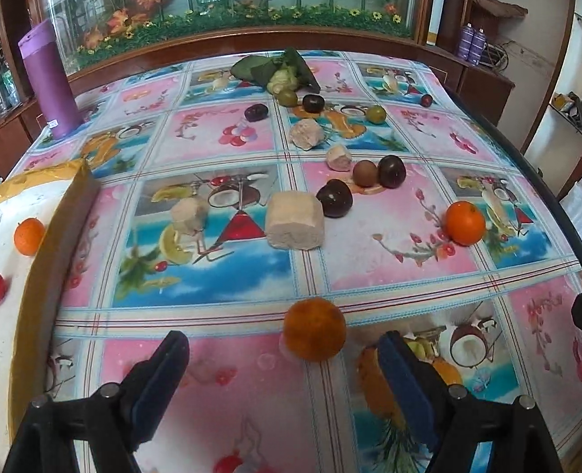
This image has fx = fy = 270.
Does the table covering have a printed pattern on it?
Yes, a colorful one.
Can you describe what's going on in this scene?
A gripper with two black fingers reaches over a table covered in a colorful patchwork print of fruit and drinks. Several small objects that look like fruits and vegetables are scattered across it, with an orange one closest to the gripper. A white tray with a tan rim sits on the left, and a purple cylindrical object stands near the far left corner.
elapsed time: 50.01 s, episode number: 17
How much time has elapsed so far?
The elapsed time is 50.01 s.
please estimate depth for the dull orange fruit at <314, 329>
Approximately 12 cm.
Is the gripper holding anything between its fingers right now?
No, its two fingers are open with nothing gripped between them.
